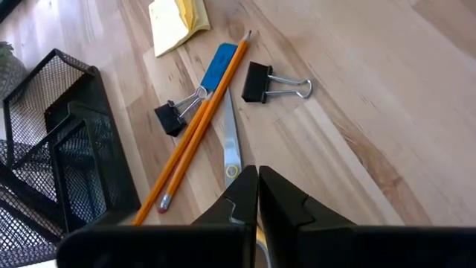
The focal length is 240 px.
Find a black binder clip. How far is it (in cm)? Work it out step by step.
Pixel: (260, 75)
Edge pixels: (245, 80), (309, 95)
Size in pixels = √((309 − 245)² + (95 − 80)²) = 66 px
Physical size ≈ 5.4 cm
Depth = focal length × physical size ÷ size in pixels = 240 × 5.4 ÷ 66 = 19.6 cm
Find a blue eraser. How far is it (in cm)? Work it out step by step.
Pixel: (227, 48)
Edge pixels: (206, 89), (229, 43)
Size in pixels = √((229 − 206)² + (89 − 43)²) = 51 px
Physical size ≈ 4.8 cm
Depth = focal length × physical size ÷ size in pixels = 240 × 4.8 ÷ 51 = 22.6 cm
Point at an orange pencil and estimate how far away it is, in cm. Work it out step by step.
Pixel: (186, 159)
Edge pixels: (159, 212), (250, 30)
Size in pixels = √((250 − 159)² + (212 − 30)²) = 203 px
Physical size ≈ 18.6 cm
Depth = focal length × physical size ÷ size in pixels = 240 × 18.6 ÷ 203 = 22.0 cm
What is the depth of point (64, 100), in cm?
32.3
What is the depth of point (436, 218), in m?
0.14
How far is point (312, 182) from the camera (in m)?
0.17
